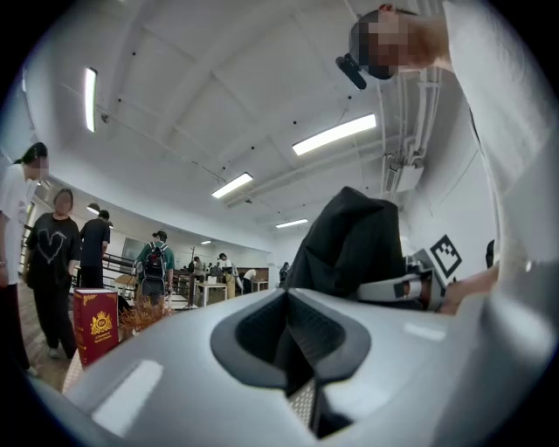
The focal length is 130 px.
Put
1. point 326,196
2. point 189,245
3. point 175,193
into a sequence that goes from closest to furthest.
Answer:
point 175,193, point 326,196, point 189,245

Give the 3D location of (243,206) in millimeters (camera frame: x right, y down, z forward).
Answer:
(-1355, -570, 4477)

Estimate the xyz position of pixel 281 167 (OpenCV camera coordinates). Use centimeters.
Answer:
(-1.0, -134.9, 304.8)

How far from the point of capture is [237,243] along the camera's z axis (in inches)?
170.54

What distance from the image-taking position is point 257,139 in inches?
92.40

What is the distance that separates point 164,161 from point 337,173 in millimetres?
4414

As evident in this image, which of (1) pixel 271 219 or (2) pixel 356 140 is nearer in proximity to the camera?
(2) pixel 356 140

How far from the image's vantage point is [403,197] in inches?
131.17

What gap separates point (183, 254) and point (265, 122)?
642.8 centimetres

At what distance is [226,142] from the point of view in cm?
236.9

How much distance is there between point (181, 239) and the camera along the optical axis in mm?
5414

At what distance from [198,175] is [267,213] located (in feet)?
8.715

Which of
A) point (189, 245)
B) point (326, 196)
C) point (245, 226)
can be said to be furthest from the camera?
point (189, 245)

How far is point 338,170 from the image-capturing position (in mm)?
2925

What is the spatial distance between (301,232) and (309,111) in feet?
13.681

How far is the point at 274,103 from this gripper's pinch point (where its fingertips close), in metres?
2.564

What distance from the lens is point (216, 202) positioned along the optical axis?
397.8 cm

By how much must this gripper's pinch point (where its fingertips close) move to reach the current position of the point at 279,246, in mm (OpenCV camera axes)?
(-99, 962, 5408)

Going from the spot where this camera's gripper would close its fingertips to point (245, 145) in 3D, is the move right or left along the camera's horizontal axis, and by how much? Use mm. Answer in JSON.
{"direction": "left", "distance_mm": 759}

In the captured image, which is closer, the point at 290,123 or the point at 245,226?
the point at 290,123

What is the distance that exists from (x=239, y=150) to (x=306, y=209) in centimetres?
291.8

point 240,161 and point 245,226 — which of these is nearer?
point 240,161

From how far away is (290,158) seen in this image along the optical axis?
9.150 ft

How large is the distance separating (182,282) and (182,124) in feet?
15.388

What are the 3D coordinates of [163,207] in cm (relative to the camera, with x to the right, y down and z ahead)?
(-294.8, -38.5, 262.8)

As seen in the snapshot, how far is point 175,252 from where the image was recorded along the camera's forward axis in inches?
203.21

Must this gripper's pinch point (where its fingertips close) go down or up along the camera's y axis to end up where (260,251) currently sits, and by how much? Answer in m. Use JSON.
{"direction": "down", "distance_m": 1.098}
